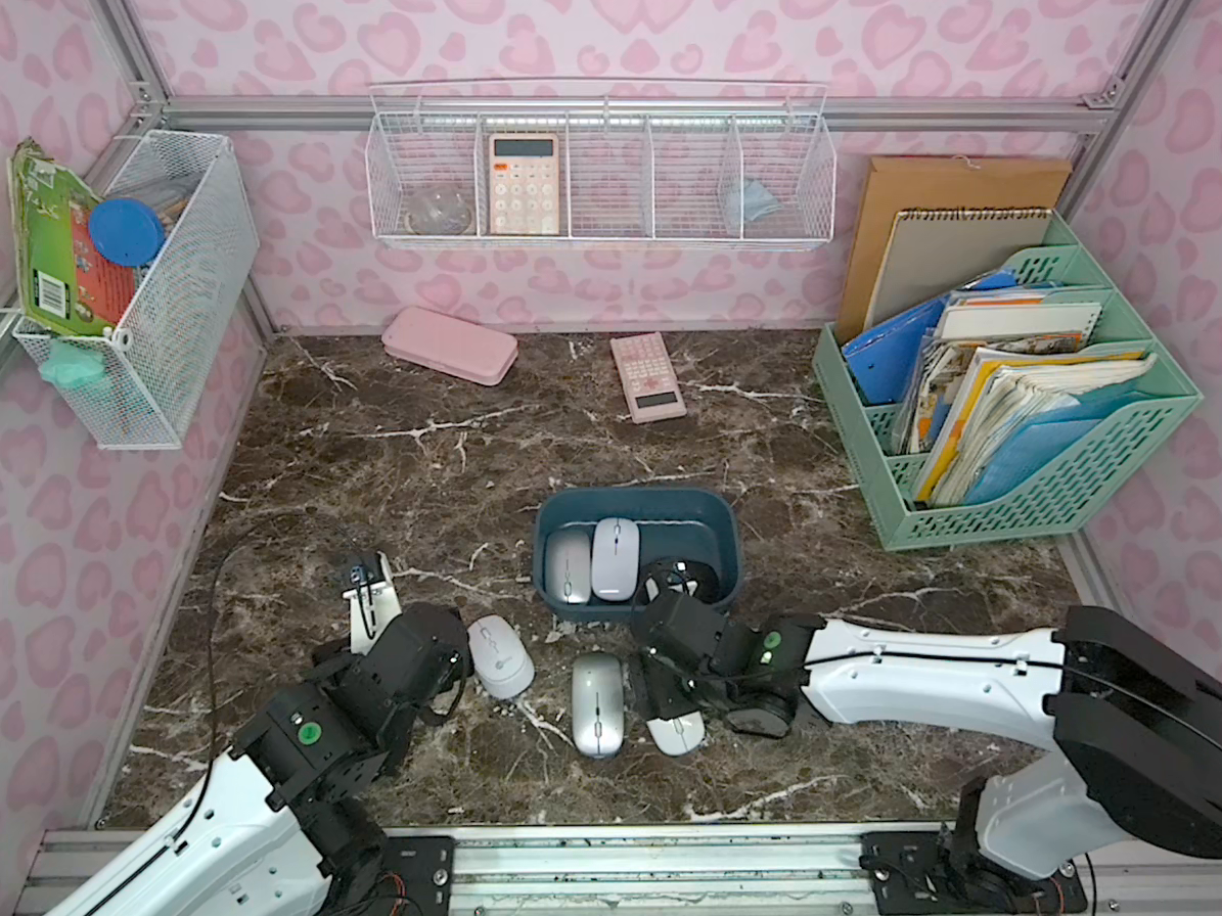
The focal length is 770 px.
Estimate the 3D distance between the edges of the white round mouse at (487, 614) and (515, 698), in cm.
10.0
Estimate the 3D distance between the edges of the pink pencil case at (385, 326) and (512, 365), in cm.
21.6
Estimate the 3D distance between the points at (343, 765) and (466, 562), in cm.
44.4
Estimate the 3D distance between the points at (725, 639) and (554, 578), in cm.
33.7
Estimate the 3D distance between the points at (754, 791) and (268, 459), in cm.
75.8
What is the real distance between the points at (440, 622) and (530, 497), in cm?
42.0
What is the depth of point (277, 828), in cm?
50.1
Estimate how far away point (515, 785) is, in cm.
80.7
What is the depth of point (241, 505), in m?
1.034
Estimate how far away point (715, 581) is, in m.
0.931
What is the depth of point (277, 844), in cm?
51.8
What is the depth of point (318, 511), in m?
1.029
